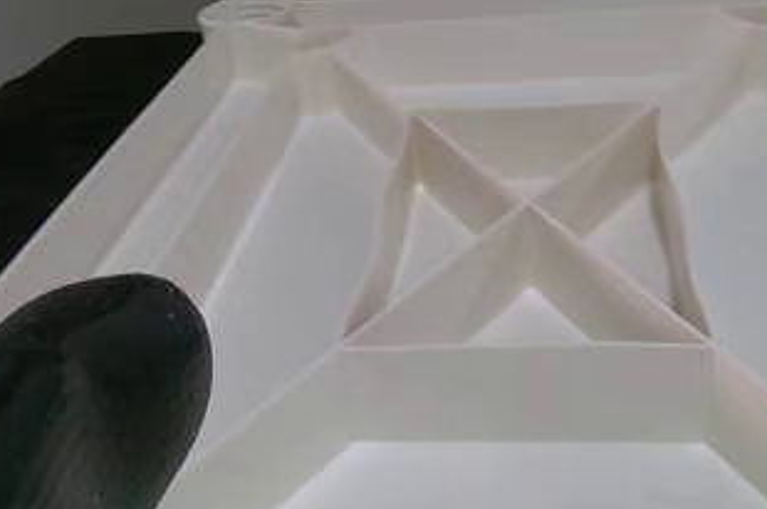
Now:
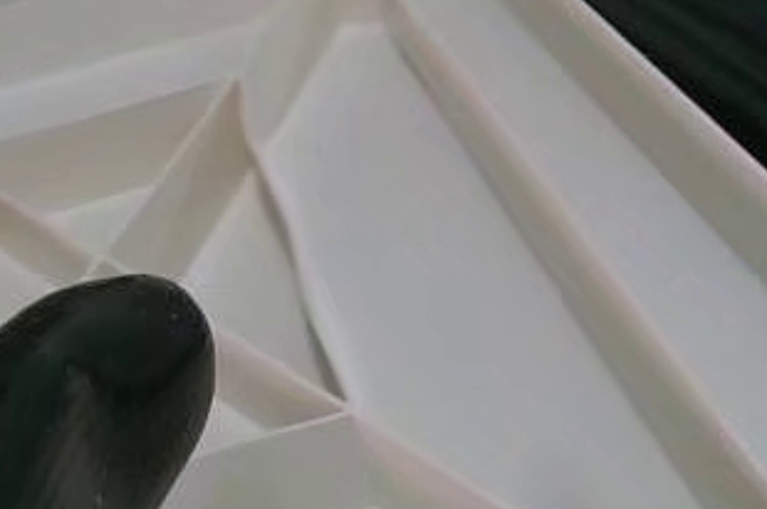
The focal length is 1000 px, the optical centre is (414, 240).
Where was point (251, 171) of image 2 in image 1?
[648, 181]
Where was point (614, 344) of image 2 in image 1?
out of view
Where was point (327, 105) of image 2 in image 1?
[726, 147]
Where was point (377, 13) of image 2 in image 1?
out of view
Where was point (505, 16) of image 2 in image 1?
out of view
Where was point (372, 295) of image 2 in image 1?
[739, 293]
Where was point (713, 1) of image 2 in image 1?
out of view
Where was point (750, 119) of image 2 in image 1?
out of view
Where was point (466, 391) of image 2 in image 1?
out of view
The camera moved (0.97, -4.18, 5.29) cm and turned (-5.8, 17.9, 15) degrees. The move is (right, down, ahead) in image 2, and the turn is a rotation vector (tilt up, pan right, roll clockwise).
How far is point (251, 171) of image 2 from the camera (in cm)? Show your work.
In image 1: (648, 181)
Lens distortion: small
Without the rotation = (648, 181) rotated by (5.8, -17.9, -15) degrees = (299, 63)
Shift in y = 63 - 171 = -108 px
Pixels from centre = 63 - 240 = -177 px
Depth = (focal length · move down - pixels from centre · move ahead) / shift = (1000 · (-4.18) - (-177) · 5.29) / (-108) = (-4180 - (-936.33)) / (-108) = -3243.67 / (-108) = 30.0 cm
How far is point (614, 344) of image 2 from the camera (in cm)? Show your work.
In image 1: out of view, so can't triangulate
Depth by eye ≈ 22.1 cm
